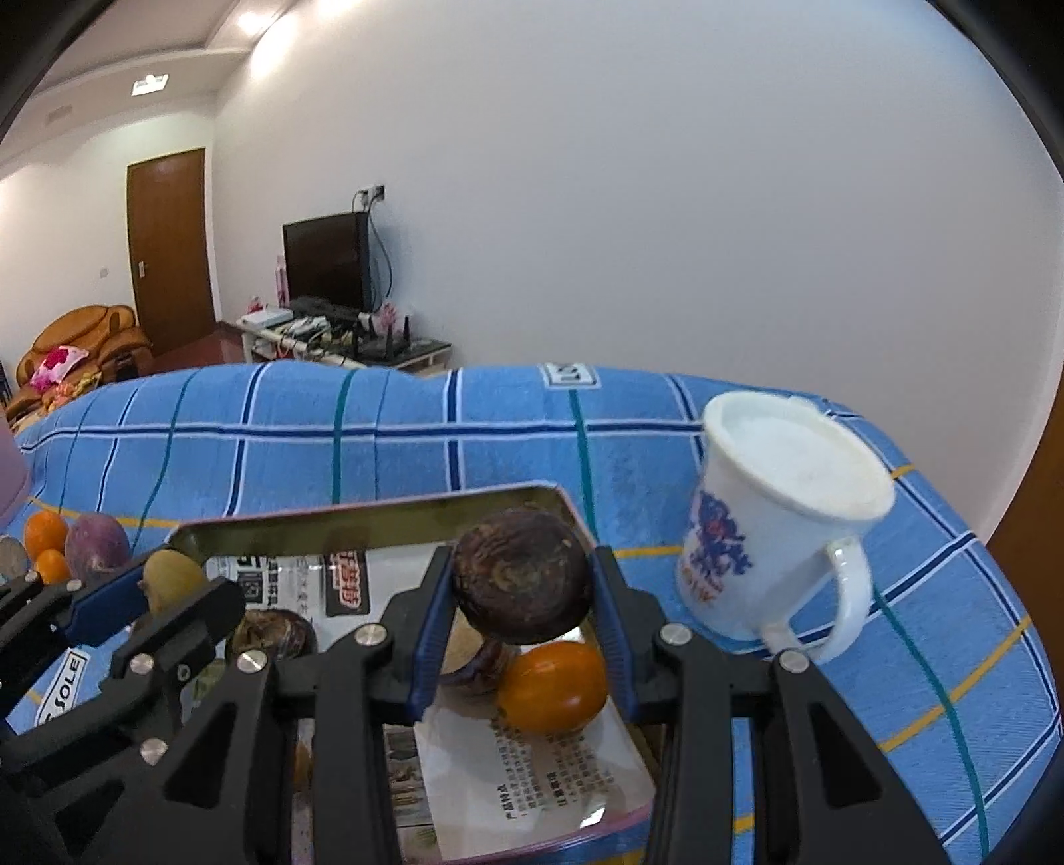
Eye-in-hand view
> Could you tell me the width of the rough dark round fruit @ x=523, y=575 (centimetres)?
It measures about 3.7 centimetres.
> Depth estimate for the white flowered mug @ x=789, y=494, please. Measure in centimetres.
That's 11.9 centimetres.
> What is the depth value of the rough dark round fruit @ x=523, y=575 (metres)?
Estimated at 0.103 metres.
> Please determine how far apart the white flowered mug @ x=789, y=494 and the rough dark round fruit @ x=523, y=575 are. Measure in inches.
~3.8 inches
